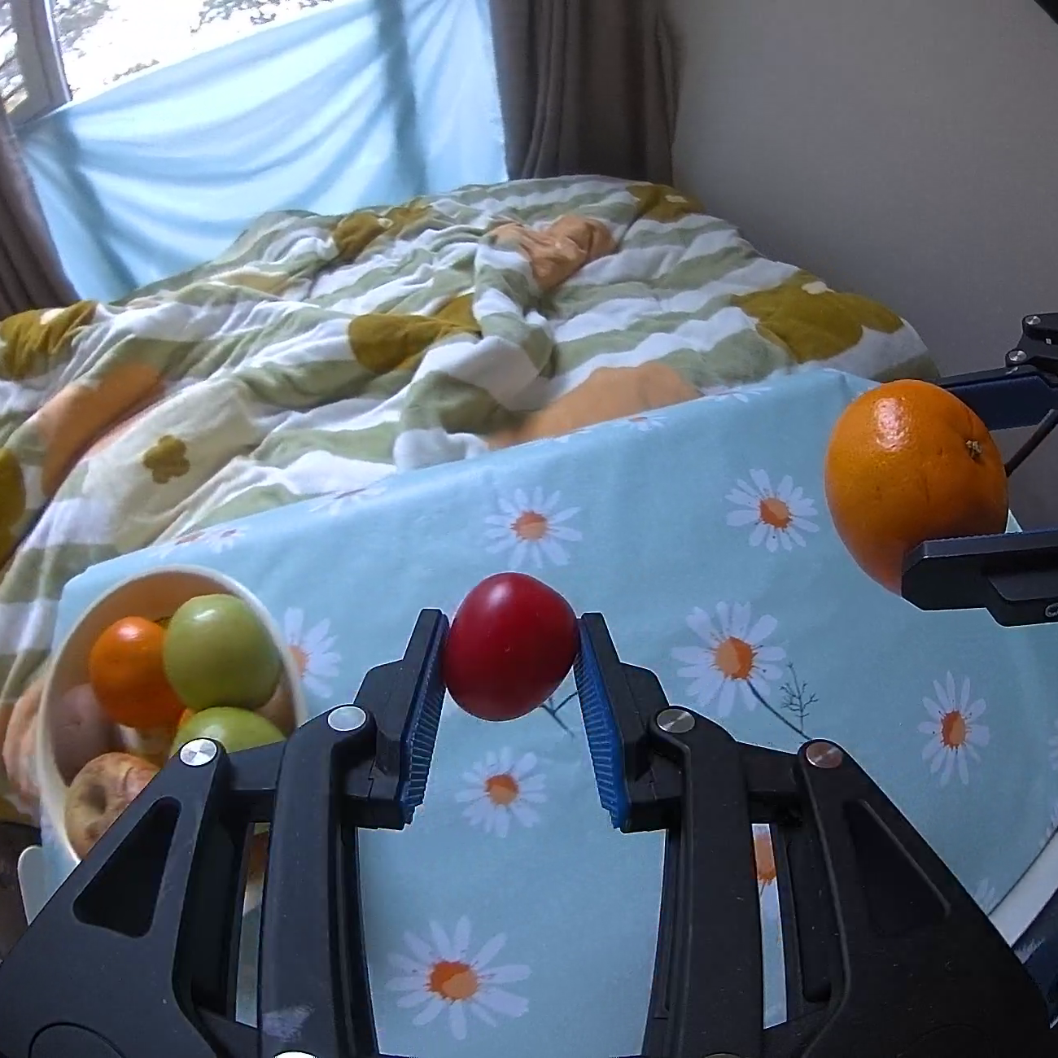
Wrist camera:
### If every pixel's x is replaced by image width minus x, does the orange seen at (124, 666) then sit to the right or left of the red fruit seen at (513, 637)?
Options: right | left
right

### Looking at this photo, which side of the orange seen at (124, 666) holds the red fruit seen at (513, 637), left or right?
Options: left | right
right

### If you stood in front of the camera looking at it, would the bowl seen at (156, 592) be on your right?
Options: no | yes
yes

